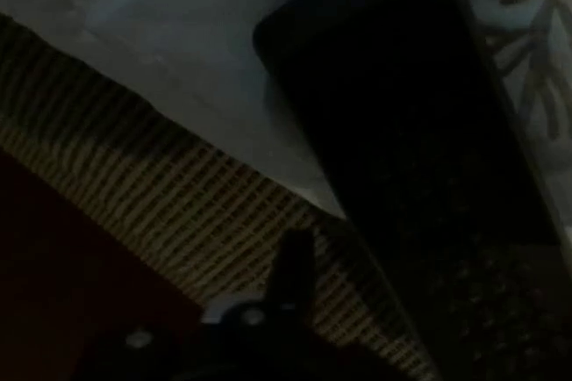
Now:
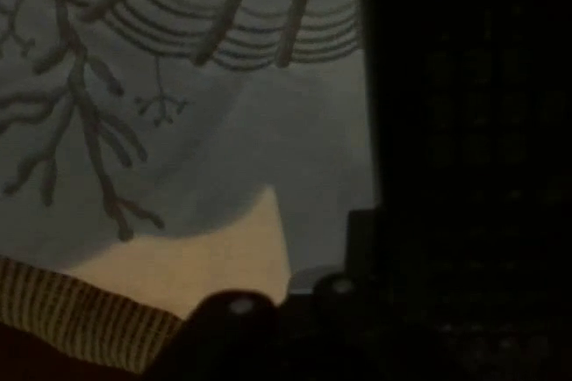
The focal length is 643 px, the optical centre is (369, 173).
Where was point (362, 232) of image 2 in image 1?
on the gripper
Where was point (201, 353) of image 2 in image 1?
on the gripper
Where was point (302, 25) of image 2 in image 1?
out of view
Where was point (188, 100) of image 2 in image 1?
out of view
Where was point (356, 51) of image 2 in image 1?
out of view
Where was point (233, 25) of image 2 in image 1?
out of view
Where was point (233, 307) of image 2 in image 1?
on the gripper
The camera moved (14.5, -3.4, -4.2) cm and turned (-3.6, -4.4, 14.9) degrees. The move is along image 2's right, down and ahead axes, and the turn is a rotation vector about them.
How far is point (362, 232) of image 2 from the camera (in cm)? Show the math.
In image 1: it moves with the camera, so can't triangulate
Depth by eye ~ 15.0 cm
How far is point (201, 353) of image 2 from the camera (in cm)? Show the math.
In image 1: it moves with the camera, so can't triangulate
Depth by eye ~ 10.2 cm
